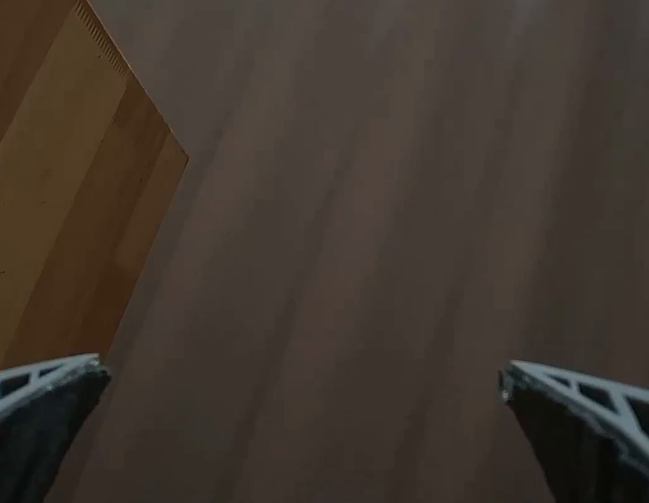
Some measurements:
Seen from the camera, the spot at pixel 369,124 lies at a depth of 102.9 cm.
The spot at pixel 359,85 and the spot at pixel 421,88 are 11.2 cm apart.
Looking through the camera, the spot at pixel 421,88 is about 102.8 cm away.
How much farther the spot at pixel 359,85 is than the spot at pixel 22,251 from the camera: 80.4 cm.
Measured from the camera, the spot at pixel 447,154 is 99.8 cm away.
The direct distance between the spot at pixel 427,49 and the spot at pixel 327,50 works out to 18.0 cm.
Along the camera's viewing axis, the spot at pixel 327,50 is 107.8 cm out.
